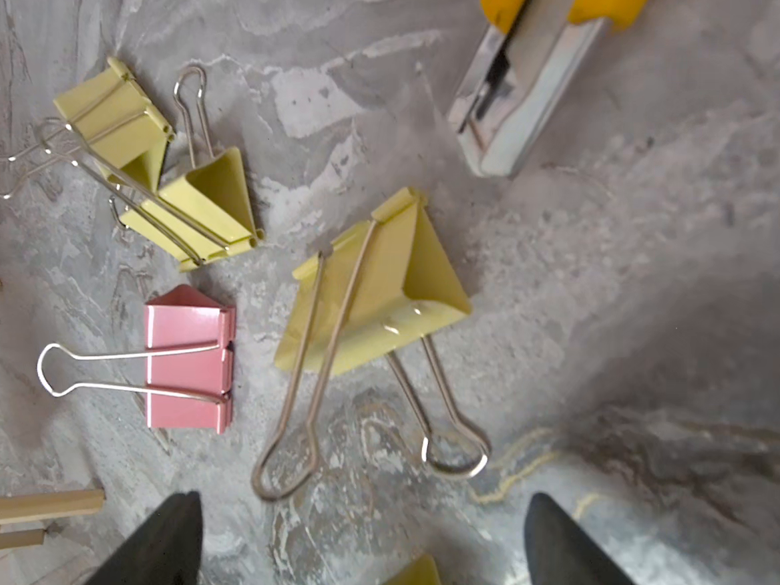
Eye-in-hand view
Query: Which direction, left or right, aligns the end effector with the pink binder clip at (189, 337)? Answer in a sentence.
Result: For the pink binder clip at (189, 337), it's left.
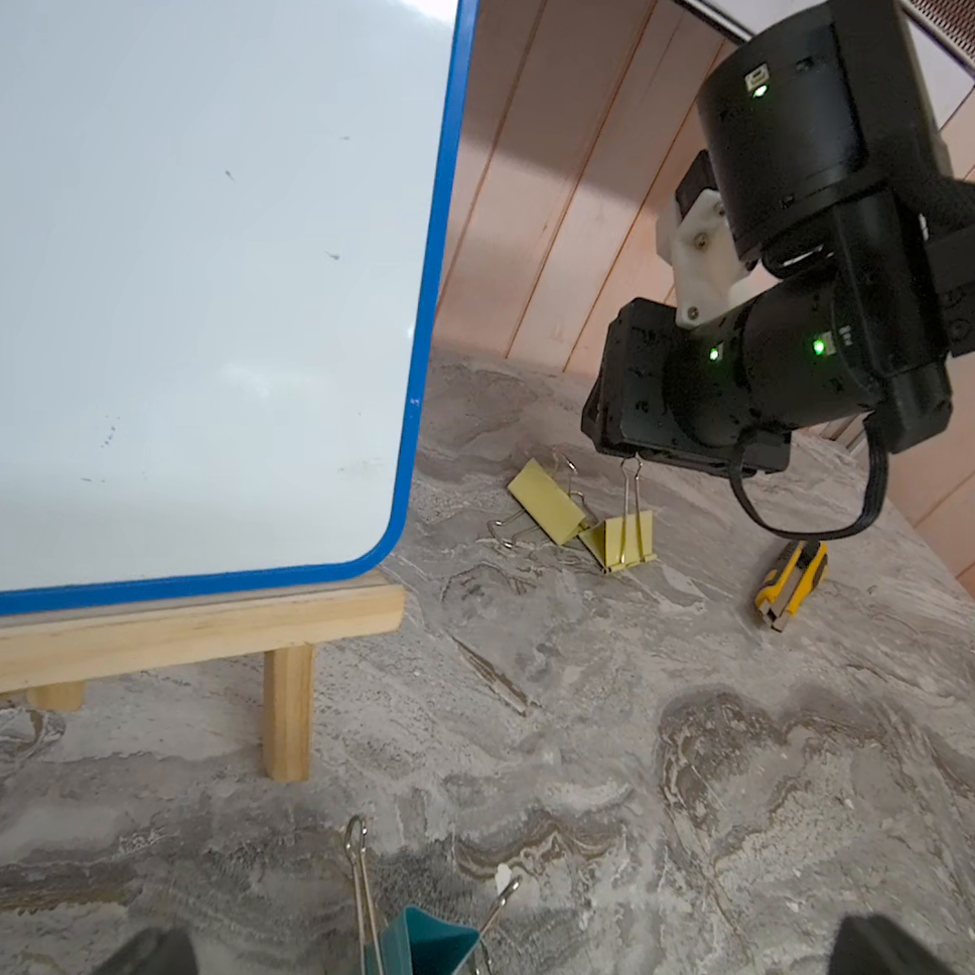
Query: Which direction, left or right, aligns the end effector with the whiteboard at (3, 217)? Answer in a sentence.
Result: For the whiteboard at (3, 217), it's left.
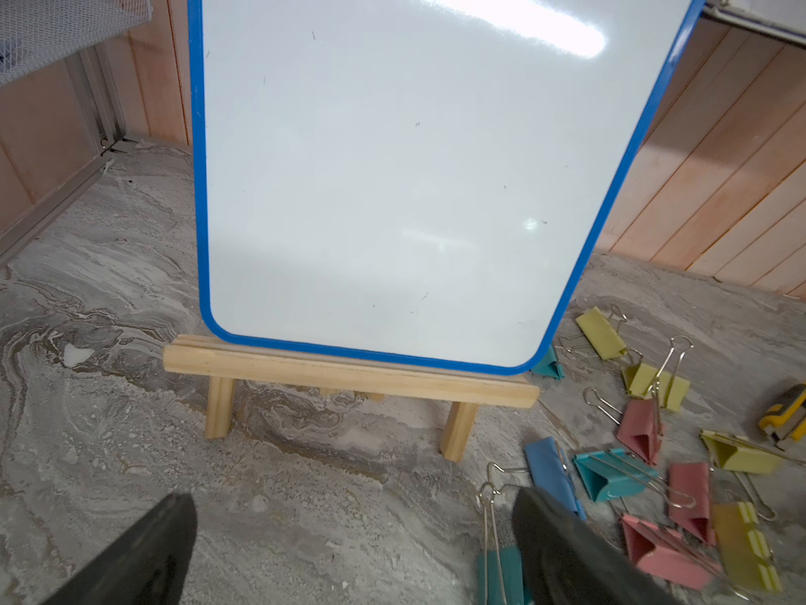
Query: Which direction, left or right, aligns the end effector with the teal clip at (552, 368)? Answer in a sentence.
Result: For the teal clip at (552, 368), it's right.
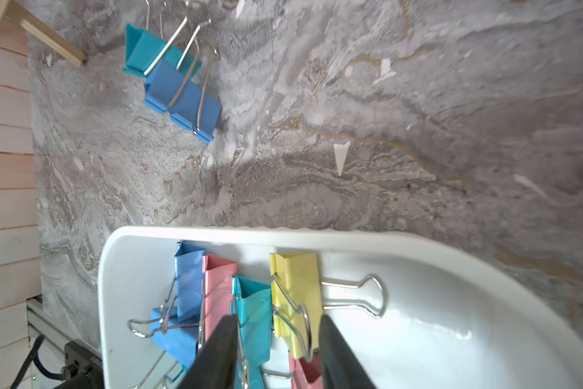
Query: Which direction, left or right, aligns the end effector with the pink binder clip at (219, 269)? Answer in a sentence.
Result: For the pink binder clip at (219, 269), it's left.
